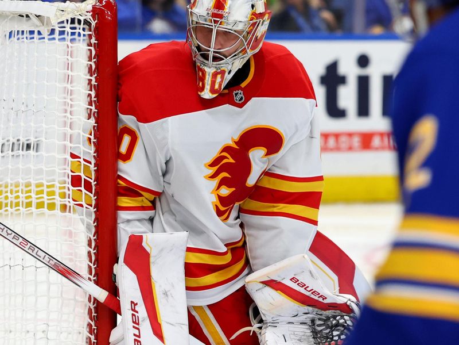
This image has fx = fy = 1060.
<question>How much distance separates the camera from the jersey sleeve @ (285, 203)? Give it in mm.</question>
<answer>3185 mm</answer>
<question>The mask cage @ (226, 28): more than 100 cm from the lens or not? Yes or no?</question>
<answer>yes</answer>
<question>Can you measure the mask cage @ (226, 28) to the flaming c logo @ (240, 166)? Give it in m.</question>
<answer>0.402 m</answer>
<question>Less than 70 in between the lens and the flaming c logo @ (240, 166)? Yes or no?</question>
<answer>no</answer>
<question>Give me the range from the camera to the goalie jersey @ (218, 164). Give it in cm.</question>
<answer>301.1 cm</answer>
